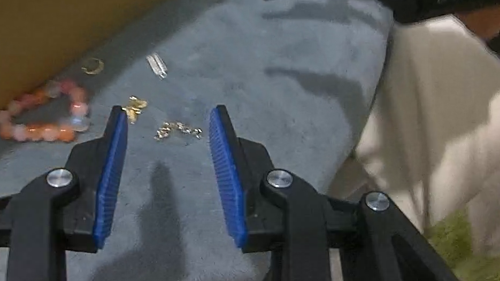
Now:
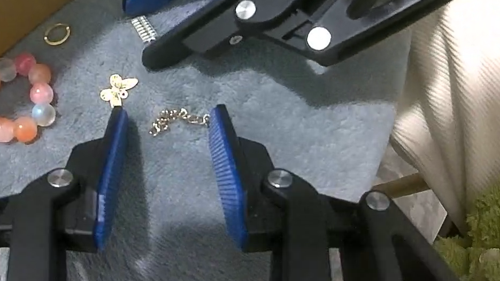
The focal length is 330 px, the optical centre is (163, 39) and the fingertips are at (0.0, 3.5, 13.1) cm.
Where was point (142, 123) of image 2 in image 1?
[148, 130]
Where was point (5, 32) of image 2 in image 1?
[51, 60]
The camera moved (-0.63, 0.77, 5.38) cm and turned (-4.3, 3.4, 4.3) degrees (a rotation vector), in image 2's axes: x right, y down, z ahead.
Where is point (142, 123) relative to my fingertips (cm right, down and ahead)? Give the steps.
Same point in image 1: (148, 130)
Lens distortion: too large to triangulate
Estimated depth ≈ 11.8 cm
Right of the camera = (x - centre x) * depth / focal length = (142 - 163) * 11.8 / 330 = -0.8 cm
Down from the camera = (y - centre y) * depth / focal length = (123 - 39) * 11.8 / 330 = 3.0 cm
Offset = (right, down, depth) - fingertips = (-0.8, 3.0, 11.8) - (0.0, 3.5, 13.1) = (-0.8, -0.5, -1.3) cm
Between the fingers? yes
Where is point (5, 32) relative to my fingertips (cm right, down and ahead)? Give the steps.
Same point in image 1: (51, 60)
Lens distortion: too large to triangulate
Estimated depth ≈ 13.3 cm
Right of the camera ≈ -7.0 cm
Down from the camera ≈ -0.3 cm
Offset = (right, down, depth) - fingertips = (-7.0, -0.3, 13.3) - (0.0, 3.5, 13.1) = (-7.0, -3.8, 0.2) cm
Between the fingers? no
